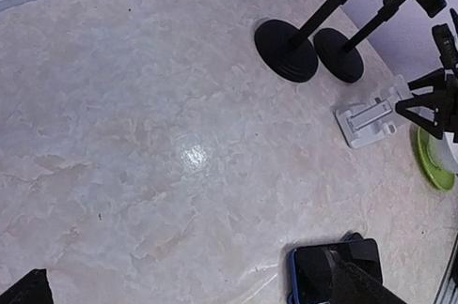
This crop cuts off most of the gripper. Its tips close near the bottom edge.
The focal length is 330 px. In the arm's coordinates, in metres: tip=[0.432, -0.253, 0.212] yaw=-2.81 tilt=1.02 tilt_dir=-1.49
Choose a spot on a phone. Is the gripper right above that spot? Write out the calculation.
Phone: at (309, 261)
Spot straight below the gripper: (107, 292)
Gap right in the picture ≈ 0.213 m
Gap up in the picture ≈ 0.026 m
Picture right, in the arm's axes = (cos(yaw), sin(yaw)) = (cos(-2.81), sin(-2.81)) = (-0.946, -0.326)
Picture up, in the arm's axes = (-sin(yaw), cos(yaw)) = (0.326, -0.946)
Move = gap right * picture right + gap up * picture up = 0.213 * (-0.946, -0.326) + 0.026 * (0.326, -0.946) = (-0.193, -0.094) m
Goal = tip + move = (0.432, -0.253) + (-0.193, -0.094) = (0.239, -0.347) m
Distance to move = sqrt((-0.193)^2 + (-0.094)^2) = 0.215 m
Lined up (within 0.02 m)? 0.215 >= 0.02, so no
